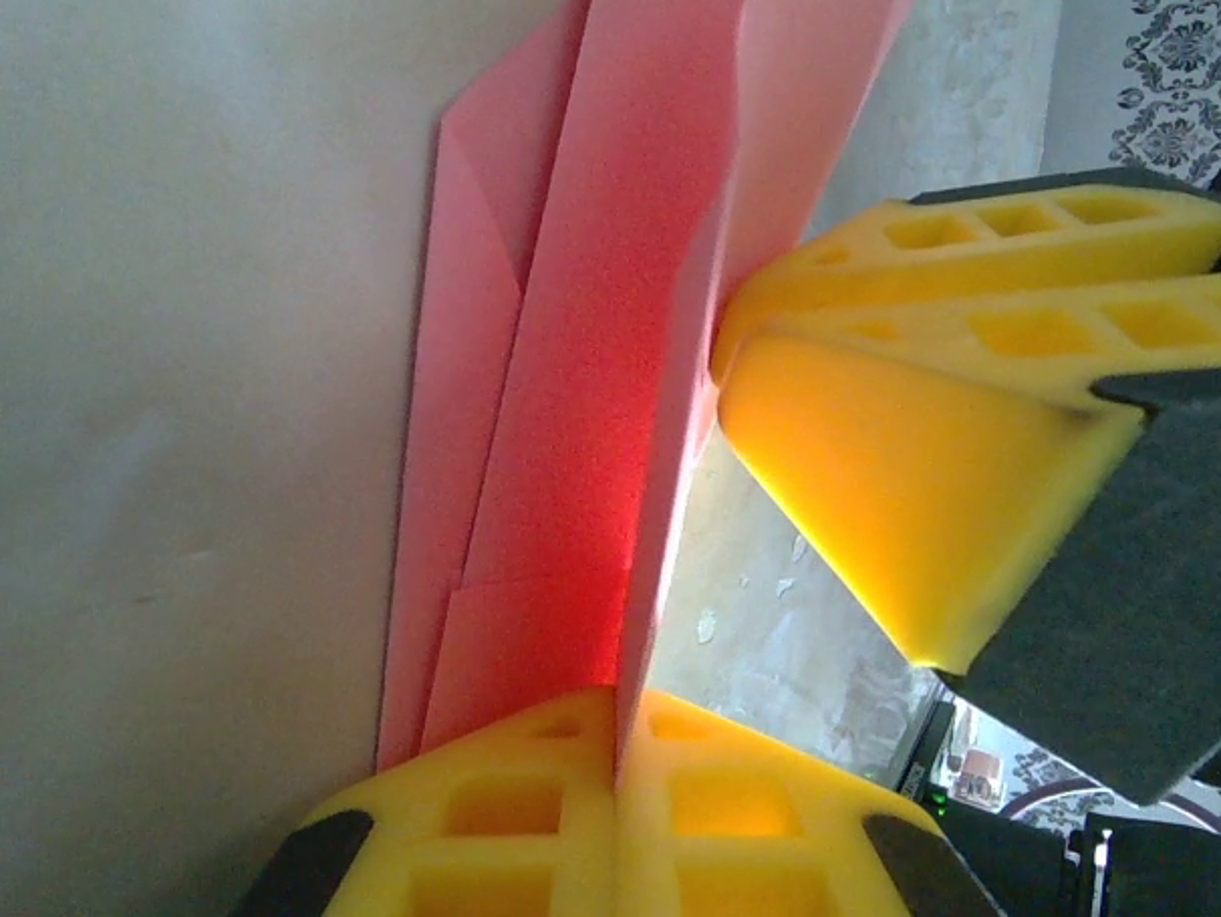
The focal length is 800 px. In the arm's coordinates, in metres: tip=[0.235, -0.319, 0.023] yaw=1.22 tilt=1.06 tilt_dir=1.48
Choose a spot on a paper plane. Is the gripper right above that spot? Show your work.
Paper plane: pixel (581, 351)
Spot straight below the gripper: (545, 705)
Error right in the picture ≈ 0.002 m
Error up in the picture ≈ 0.044 m
Picture right, in the arm's axes = (cos(yaw), sin(yaw)) = (cos(1.22), sin(1.22)) = (0.344, 0.939)
Picture up, in the arm's axes = (-sin(yaw), cos(yaw)) = (-0.939, 0.344)
Move = error right × picture right + error up × picture up = 0.002 × (0.344, 0.939) + 0.044 × (-0.939, 0.344) = (-0.041, 0.017) m
Target = tip + move = (0.235, -0.319) + (-0.041, 0.017) = (0.194, -0.302) m
Length of the move = √((-0.041)² + 0.017²) = 0.044 m
Lined up (within 0.02 m)? 0.044 ≥ 0.02, so no
